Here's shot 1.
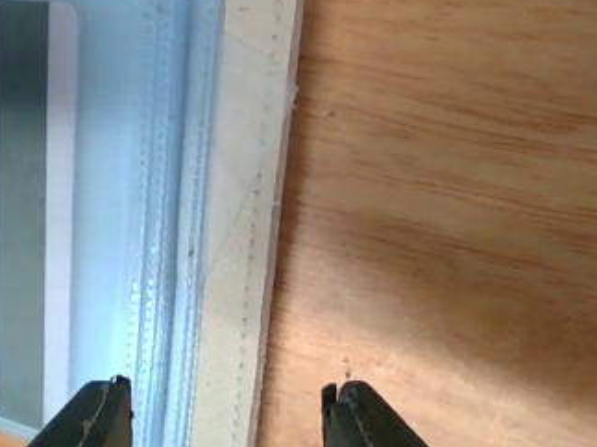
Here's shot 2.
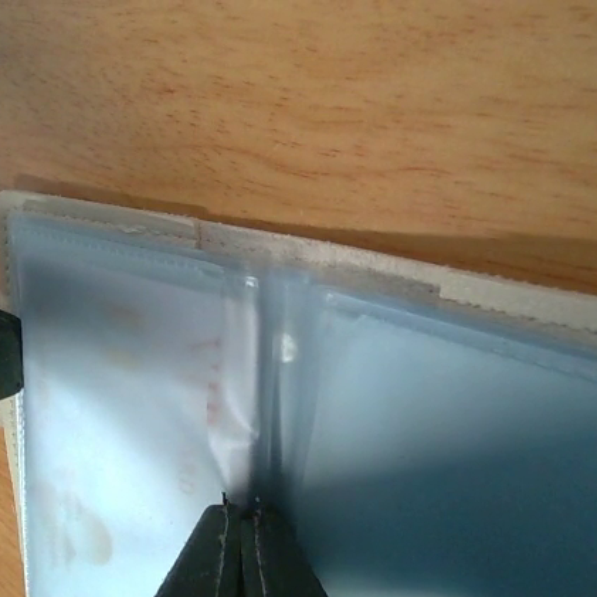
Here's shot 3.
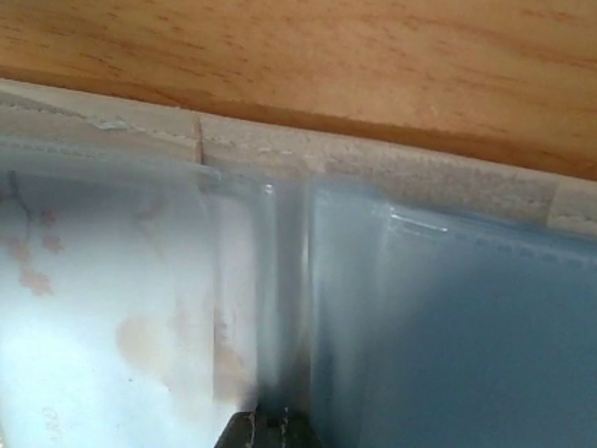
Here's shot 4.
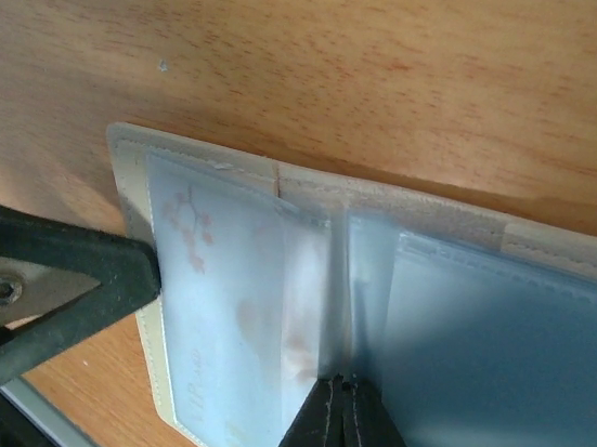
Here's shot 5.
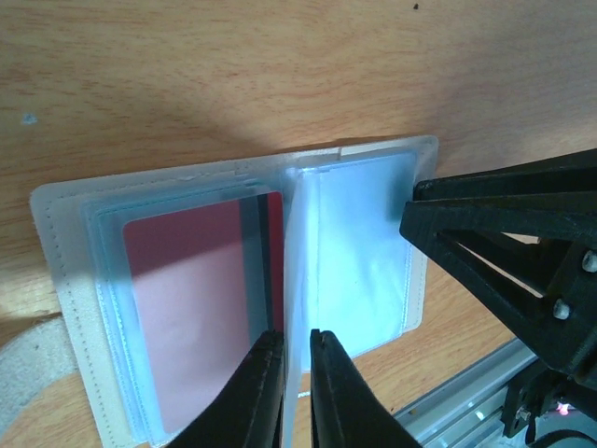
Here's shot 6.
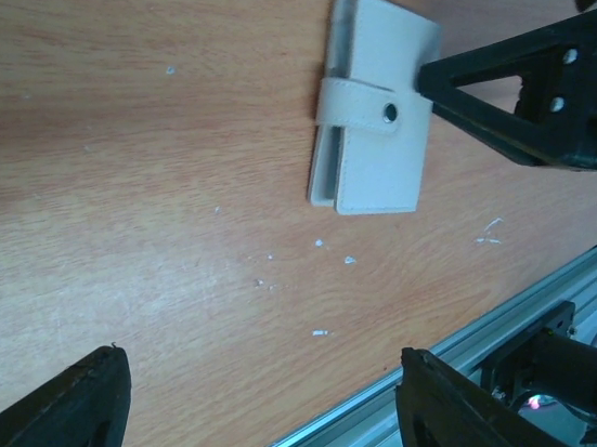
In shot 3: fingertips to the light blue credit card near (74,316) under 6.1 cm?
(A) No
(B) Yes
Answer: B
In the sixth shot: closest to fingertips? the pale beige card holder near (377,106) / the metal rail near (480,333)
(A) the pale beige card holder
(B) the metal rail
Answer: A
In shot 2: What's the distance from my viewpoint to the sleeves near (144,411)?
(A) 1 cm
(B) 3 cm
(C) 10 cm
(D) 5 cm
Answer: C
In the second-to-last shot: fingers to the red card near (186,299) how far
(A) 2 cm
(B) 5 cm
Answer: B
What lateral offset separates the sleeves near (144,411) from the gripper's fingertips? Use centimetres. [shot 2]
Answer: Left: 2 cm.
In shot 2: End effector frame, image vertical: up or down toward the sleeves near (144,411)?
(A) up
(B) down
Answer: A
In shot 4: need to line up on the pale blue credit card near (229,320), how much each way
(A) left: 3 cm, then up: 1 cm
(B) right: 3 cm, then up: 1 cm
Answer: A
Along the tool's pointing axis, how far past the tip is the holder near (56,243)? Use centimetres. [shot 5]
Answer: 2 cm.
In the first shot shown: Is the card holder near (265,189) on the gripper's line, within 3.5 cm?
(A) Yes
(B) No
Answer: A
